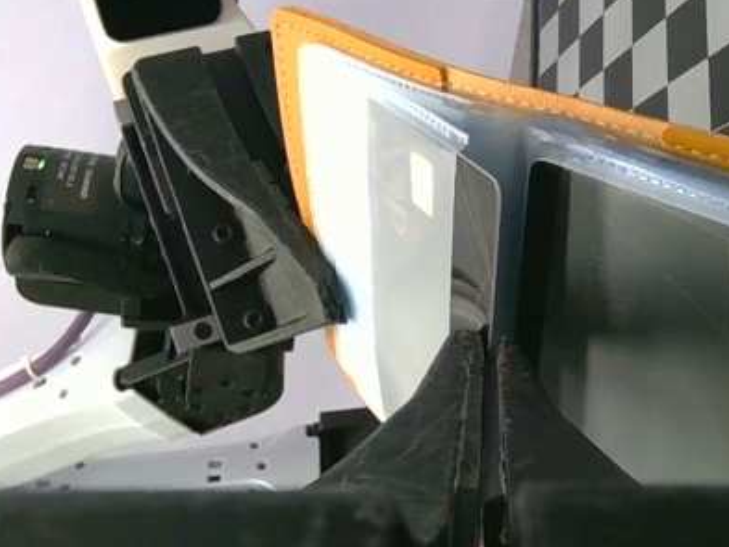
In camera coordinates, the surface at column 449, row 434 has a depth of 9.3 centimeters.
The distance between the lens and the surface at column 418, row 32 is 73.7 centimeters.
The camera is separated from the surface at column 444, row 262 by 15.9 centimeters.
Depth-wise, the surface at column 362, row 195 exceeds the surface at column 494, row 127 by 5.0 centimeters.
The range from the camera to the surface at column 514, row 43 is 74.4 centimeters.
The camera is separated from the surface at column 182, row 54 by 26.9 centimeters.
Going straight from the surface at column 494, row 127 to the surface at column 182, row 54 covers 16.2 centimeters.
The estimated distance from the surface at column 362, row 195 to the surface at column 514, row 43 is 61.1 centimeters.
